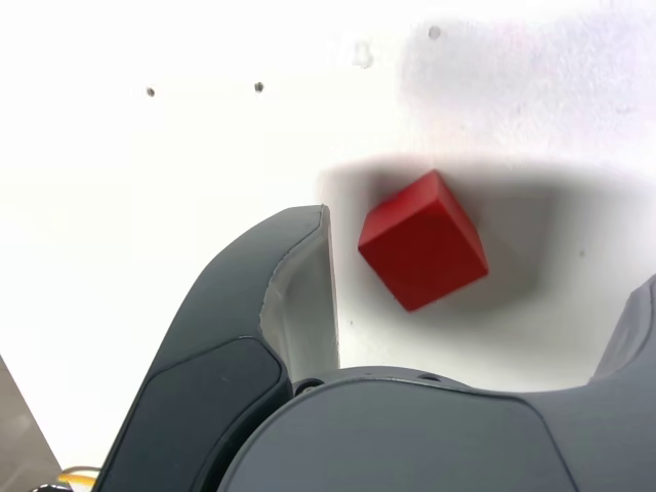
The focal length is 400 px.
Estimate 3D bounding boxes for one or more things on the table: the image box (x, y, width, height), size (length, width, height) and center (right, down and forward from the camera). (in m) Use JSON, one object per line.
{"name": "red cube", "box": [359, 171, 129, 140], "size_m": [0.041, 0.041, 0.040], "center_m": [0.043, -0.005, 0.180]}

